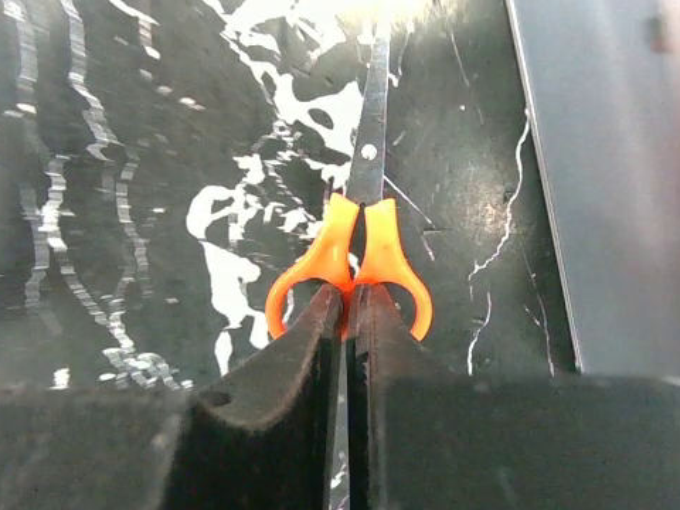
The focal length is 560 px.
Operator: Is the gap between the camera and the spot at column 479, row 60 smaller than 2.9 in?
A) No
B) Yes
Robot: A) No
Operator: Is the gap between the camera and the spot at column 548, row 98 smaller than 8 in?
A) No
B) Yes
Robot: B) Yes
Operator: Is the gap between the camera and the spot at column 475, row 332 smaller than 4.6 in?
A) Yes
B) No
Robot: B) No
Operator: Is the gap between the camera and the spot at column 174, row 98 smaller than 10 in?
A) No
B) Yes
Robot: B) Yes
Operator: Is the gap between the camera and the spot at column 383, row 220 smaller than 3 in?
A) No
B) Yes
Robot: A) No
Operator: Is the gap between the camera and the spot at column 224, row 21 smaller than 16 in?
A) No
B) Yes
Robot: B) Yes
